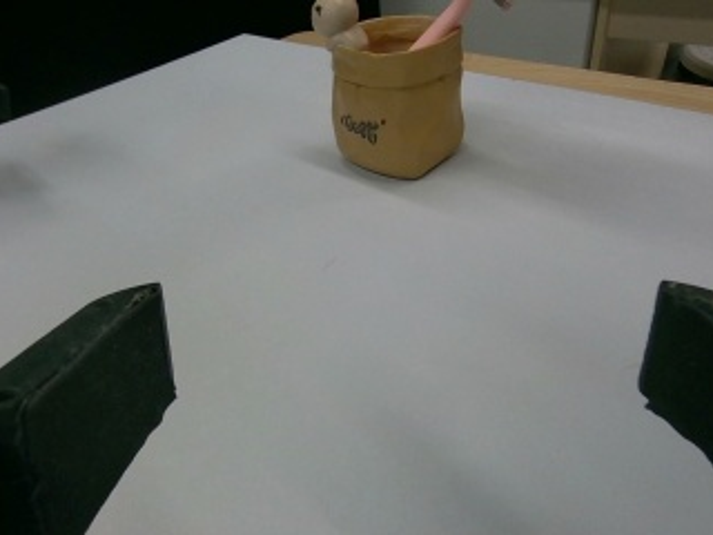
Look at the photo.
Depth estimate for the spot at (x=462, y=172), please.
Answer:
29.7 centimetres
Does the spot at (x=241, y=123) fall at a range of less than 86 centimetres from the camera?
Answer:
yes
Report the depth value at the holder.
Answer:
26.4 centimetres
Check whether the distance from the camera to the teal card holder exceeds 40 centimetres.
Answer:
This photo doesn't show any teal card holder.
